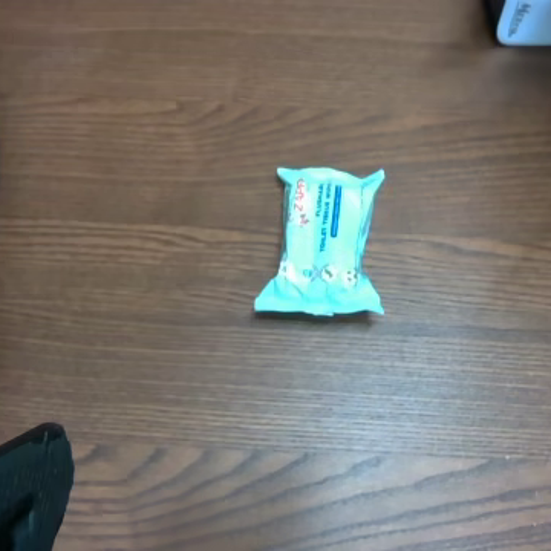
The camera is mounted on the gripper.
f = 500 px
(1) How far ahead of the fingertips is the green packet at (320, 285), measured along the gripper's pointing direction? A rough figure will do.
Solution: 23 cm
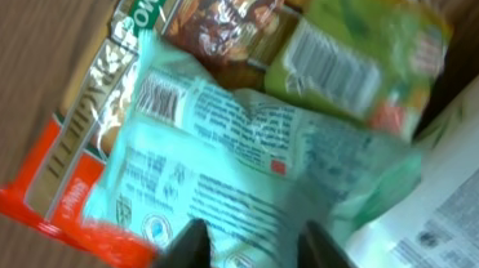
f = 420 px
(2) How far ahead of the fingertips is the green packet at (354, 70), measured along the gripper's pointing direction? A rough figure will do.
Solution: 8 cm
